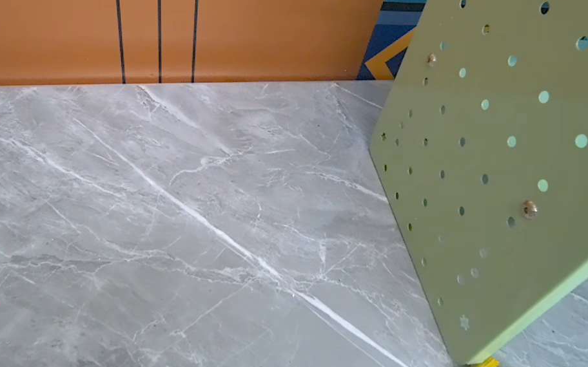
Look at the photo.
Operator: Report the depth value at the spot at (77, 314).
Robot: 27.4 cm.
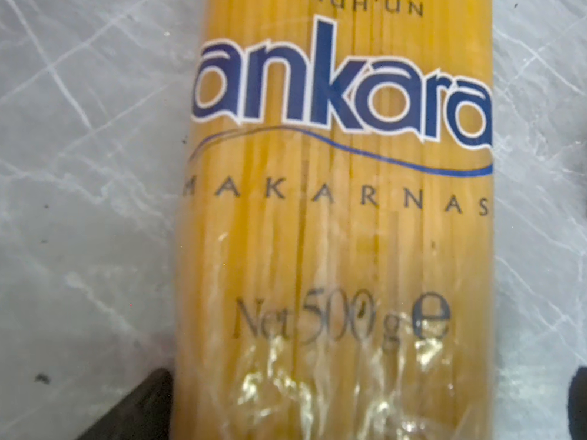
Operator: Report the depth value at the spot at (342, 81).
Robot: 8.5 cm.
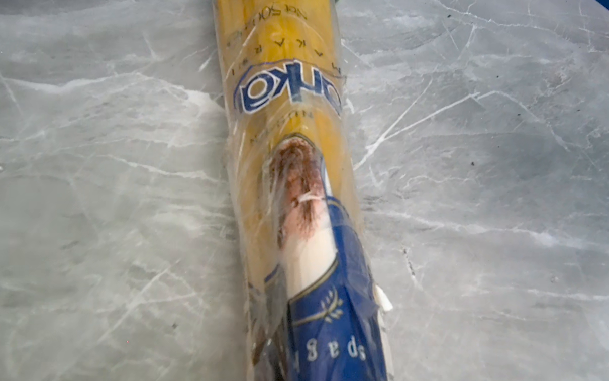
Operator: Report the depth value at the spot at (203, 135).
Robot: 18.0 cm.
